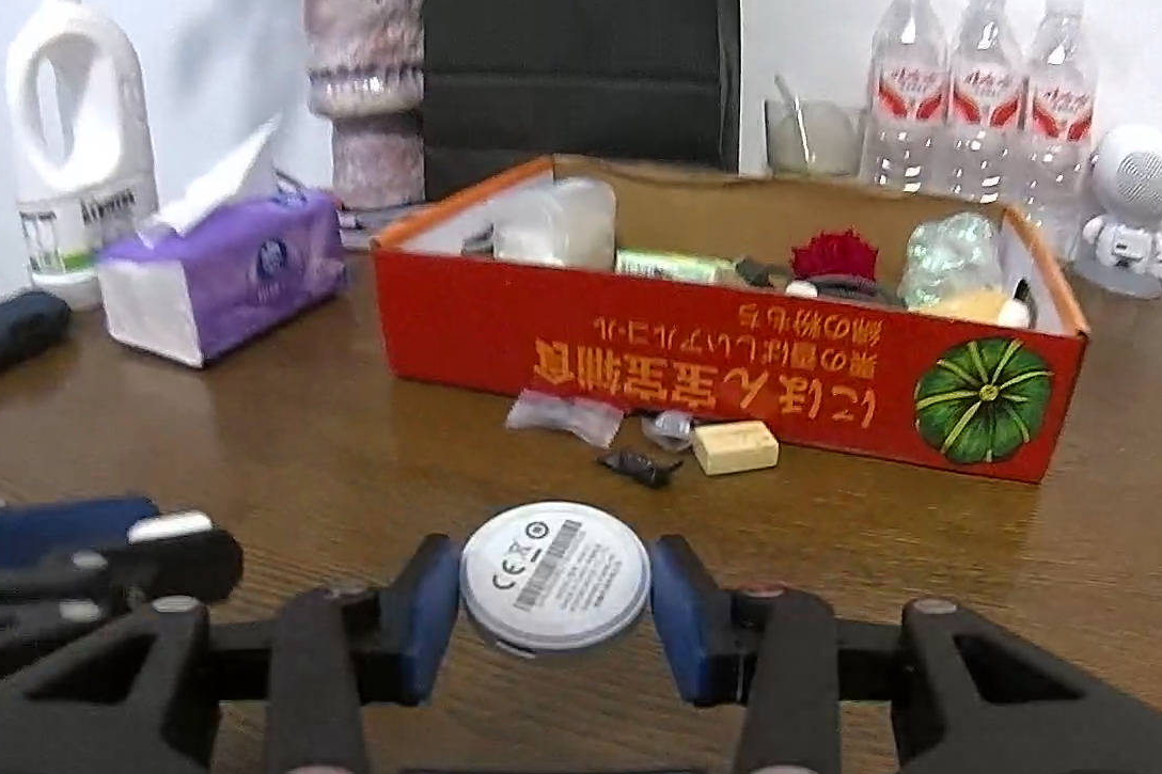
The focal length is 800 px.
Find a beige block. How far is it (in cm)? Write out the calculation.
Pixel: (737, 447)
Opposite edges: (694, 452), (778, 443)
Size in the image = sqrt((778 - 694)^2 + (452 - 443)^2) = 84 px
Real size ≈ 3.5 cm
Distance from the camera = focal length * real size / size in the image = 800 * 3.5 / 84 = 33.3 cm
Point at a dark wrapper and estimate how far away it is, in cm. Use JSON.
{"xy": [641, 466], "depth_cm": 31.9}
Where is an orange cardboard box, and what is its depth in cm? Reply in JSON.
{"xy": [724, 383], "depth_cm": 33.6}
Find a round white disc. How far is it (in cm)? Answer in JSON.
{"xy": [555, 583], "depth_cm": 13.0}
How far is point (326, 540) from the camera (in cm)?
28.7
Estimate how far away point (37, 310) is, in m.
0.461
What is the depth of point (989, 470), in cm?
30.3
